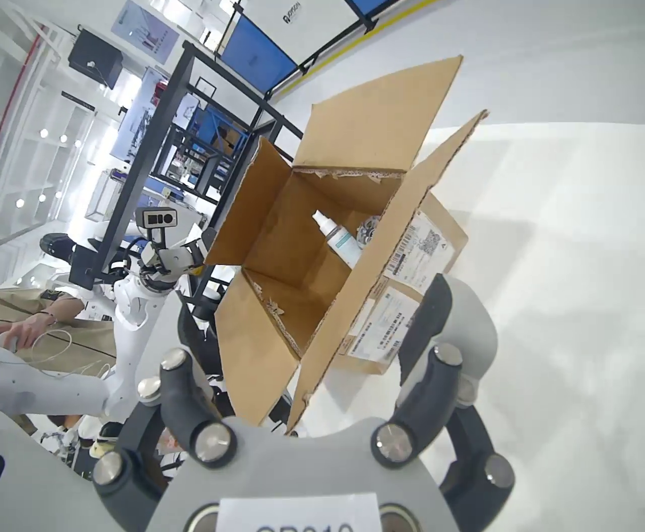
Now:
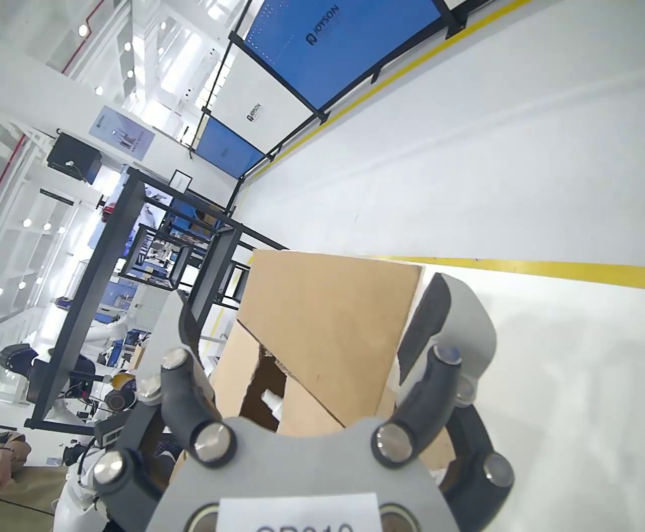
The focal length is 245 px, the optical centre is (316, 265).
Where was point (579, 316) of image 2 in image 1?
[560, 148]
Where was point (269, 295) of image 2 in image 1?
[328, 135]
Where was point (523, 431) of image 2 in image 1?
[504, 222]
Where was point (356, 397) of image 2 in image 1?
[400, 150]
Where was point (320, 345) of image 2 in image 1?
[374, 139]
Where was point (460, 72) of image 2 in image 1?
out of view
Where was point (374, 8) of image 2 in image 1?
out of view
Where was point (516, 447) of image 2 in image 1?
[498, 232]
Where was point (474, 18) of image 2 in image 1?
out of view
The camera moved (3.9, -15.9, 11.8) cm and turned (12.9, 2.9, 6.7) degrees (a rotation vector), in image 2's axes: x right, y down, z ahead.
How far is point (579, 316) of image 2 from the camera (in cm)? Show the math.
In image 1: (560, 148)
Lens distortion: too large to triangulate
Estimated depth ≈ 20.0 cm
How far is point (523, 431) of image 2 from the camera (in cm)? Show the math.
In image 1: (504, 222)
Lens distortion: too large to triangulate
Estimated depth ≈ 20.3 cm
